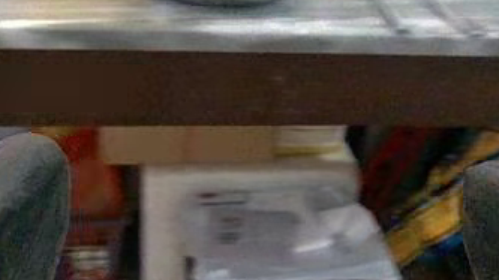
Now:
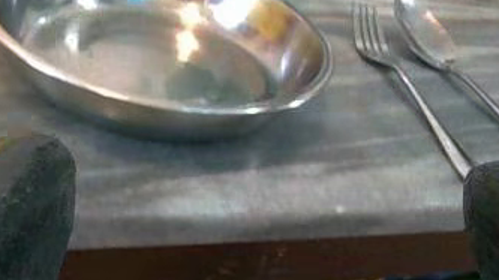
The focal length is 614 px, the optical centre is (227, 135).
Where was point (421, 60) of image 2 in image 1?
out of view
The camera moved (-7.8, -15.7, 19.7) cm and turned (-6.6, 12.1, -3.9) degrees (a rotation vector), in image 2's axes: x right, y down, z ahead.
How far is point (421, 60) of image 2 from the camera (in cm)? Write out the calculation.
Same point in image 1: out of view, so can't triangulate
Depth by eye ≈ 39.4 cm
